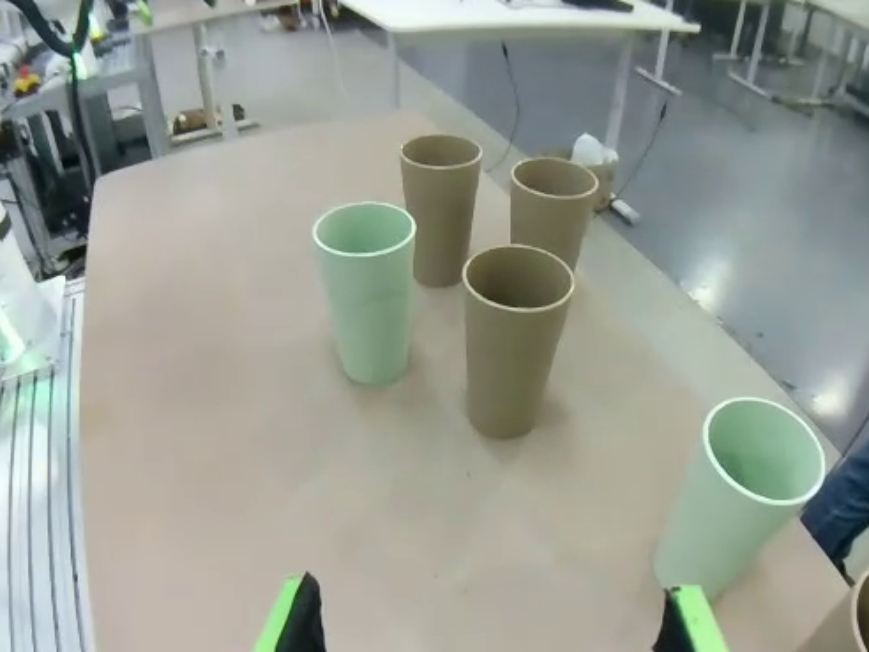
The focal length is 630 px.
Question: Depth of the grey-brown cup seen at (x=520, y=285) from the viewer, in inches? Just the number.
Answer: 20.9

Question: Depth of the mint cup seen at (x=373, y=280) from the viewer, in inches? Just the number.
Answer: 20.3

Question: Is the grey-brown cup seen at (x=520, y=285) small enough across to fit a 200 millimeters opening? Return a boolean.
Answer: true

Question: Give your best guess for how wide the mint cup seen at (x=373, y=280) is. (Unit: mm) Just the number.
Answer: 76

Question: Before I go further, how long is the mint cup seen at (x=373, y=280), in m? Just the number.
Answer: 0.171

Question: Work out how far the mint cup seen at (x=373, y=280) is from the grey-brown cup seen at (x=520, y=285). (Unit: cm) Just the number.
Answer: 12.4

